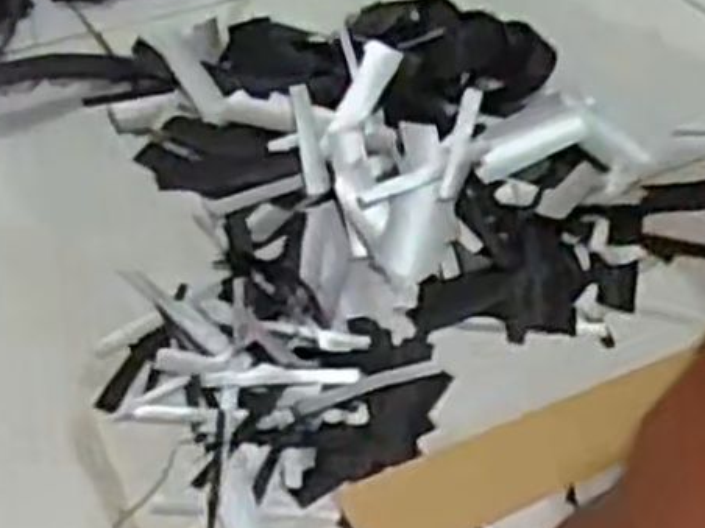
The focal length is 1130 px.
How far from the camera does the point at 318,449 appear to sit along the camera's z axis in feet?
1.676

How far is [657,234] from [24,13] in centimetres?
41.9

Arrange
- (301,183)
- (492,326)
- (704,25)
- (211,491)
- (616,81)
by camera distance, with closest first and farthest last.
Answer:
(211,491)
(492,326)
(301,183)
(616,81)
(704,25)

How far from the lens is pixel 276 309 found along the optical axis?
0.567 meters

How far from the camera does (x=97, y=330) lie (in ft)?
1.785

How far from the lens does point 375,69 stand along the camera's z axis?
0.671m

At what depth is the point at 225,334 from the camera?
1.811 ft

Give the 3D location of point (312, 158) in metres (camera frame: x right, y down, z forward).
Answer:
(-0.023, -0.061, 0.653)

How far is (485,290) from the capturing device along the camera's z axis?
59.8cm

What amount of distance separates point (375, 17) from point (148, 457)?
1.146ft

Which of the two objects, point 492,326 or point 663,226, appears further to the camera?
point 663,226

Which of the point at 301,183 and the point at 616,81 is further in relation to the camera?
the point at 616,81

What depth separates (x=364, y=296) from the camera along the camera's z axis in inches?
23.19

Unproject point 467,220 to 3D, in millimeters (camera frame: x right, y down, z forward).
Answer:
(60, -24, 616)

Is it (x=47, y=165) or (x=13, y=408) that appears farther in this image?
(x=47, y=165)

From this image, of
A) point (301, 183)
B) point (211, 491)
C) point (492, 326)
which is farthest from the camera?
point (301, 183)

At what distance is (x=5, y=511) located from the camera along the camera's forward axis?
1.540ft

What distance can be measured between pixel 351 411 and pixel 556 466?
93 mm

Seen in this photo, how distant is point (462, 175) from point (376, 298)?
3.71 inches

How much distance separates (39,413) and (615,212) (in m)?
0.333

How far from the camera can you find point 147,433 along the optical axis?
1.657ft

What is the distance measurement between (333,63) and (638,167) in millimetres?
191

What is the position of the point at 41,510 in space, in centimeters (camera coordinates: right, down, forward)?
(-13.1, 10.4, 47.1)
